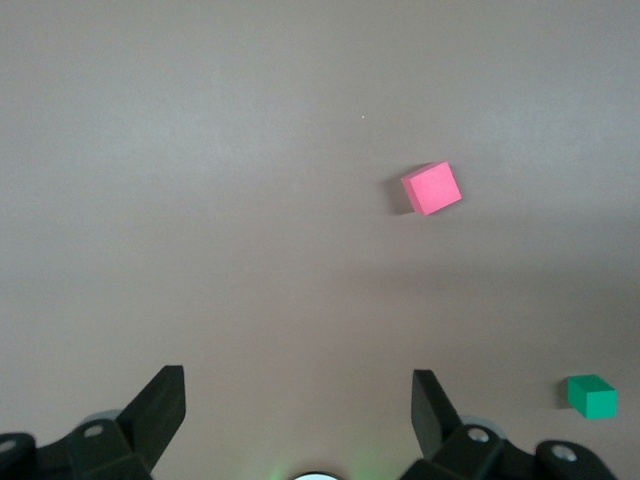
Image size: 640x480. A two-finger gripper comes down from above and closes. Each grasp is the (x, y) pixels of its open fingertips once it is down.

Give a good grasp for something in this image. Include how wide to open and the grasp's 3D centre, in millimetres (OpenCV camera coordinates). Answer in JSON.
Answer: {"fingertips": [[416, 164], [441, 211]], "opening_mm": 81, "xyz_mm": [161, -86, 589]}

